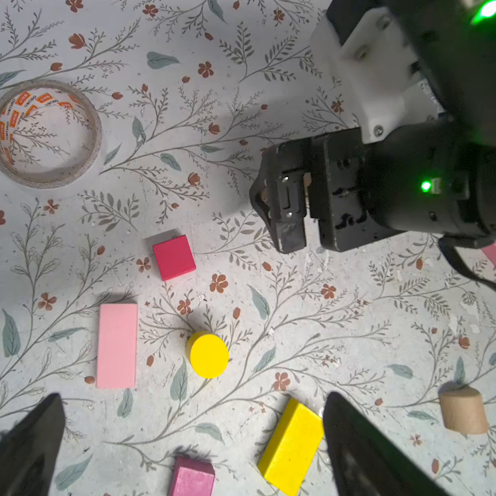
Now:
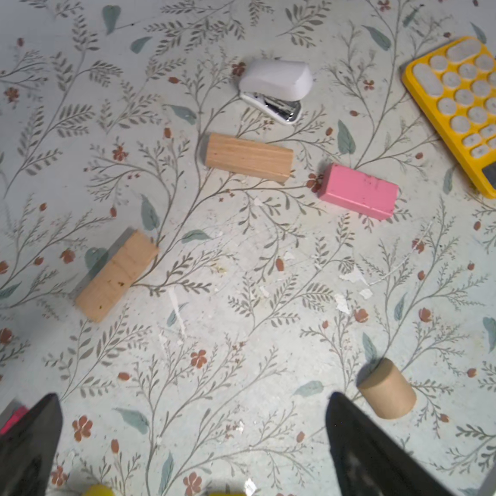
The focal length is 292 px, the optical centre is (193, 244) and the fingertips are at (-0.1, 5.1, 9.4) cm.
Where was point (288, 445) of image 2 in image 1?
[366, 401]
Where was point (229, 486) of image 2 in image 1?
[308, 401]
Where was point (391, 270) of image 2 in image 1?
out of view
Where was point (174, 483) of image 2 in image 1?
[268, 371]
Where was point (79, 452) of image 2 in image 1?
[208, 299]
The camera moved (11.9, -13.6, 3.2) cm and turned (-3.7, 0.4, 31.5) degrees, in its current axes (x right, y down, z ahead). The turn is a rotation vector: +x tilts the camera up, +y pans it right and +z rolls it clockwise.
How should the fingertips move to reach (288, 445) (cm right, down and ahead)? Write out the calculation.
Same point in image 1: (366, 401)
Lens distortion: small
Corrected for the turn = (366, 401) rotated by (3.7, -0.4, -31.5) degrees = (410, 269)
Parallax in y = 269 - 445 = -176 px
Pixels from centre = 269 - 244 = 25 px
Depth = (focal length · move down - pixels from centre · move ahead) / parallax = (292 · (-13.6) - 25 · 3.2) / (-176) = (-3971.2 - 80) / (-176) = -4051.2 / (-176) = 23.0 cm
Right of the camera ≈ 7.5 cm
Down from the camera ≈ 14.9 cm
From the fingertips = (right, down, depth) - fingertips = (7.5, 14.9, 23.0) - (-0.1, 5.1, 9.4) = (7.6, 9.8, 13.6) cm
Would the fingertips close on that exact spot? no
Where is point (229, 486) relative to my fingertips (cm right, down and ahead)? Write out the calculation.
Same point in image 1: (308, 401)
Lens distortion: small
Corrected for the turn = (308, 401) rotated by (3.7, -0.4, -31.5) degrees = (361, 299)
Parallax in y = 299 - 486 = -187 px
Pixels from centre = 299 - 244 = 55 px
Depth = (focal length · move down - pixels from centre · move ahead) / parallax = (292 · (-13.6) - 55 · 3.2) / (-187) = (-3971.2 - 176) / (-187) = -4147.2 / (-187) = 22.2 cm
Right of the camera ≈ 2.8 cm
Down from the camera ≈ 17.3 cm
From the fingertips = (right, down, depth) - fingertips = (2.8, 17.3, 22.2) - (-0.1, 5.1, 9.4) = (2.9, 12.2, 12.8) cm
Would the fingertips close on that exact spot? no
